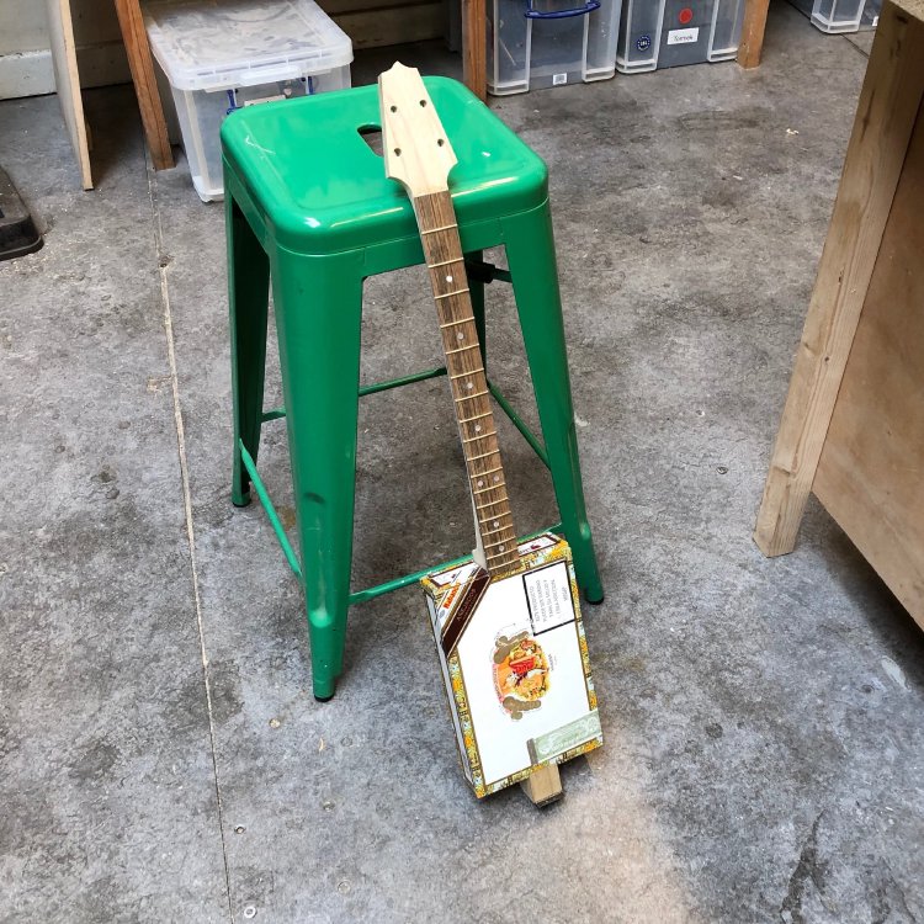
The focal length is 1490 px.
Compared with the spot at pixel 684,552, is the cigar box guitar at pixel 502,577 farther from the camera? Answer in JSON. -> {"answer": false}
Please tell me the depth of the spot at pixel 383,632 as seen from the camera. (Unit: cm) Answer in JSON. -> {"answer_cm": 207.8}
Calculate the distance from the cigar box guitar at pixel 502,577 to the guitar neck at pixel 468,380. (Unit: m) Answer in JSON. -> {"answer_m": 0.241}
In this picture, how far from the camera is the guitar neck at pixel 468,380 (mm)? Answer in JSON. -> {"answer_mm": 1723}
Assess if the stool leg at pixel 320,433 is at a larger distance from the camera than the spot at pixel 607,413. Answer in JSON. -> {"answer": false}
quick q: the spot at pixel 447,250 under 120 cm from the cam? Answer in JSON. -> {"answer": false}
